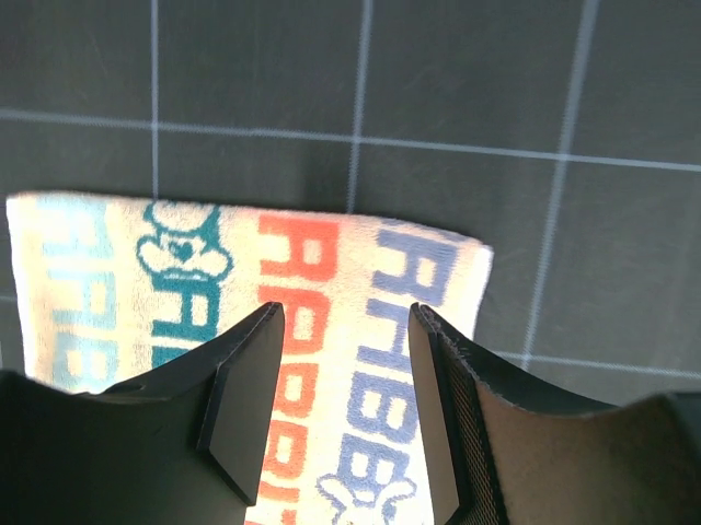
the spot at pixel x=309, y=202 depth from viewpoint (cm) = 23.0
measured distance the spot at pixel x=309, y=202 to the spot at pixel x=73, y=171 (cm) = 13.5
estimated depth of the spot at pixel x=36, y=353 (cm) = 25.5
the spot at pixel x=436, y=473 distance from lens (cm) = 10.5
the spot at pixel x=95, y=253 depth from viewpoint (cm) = 24.2
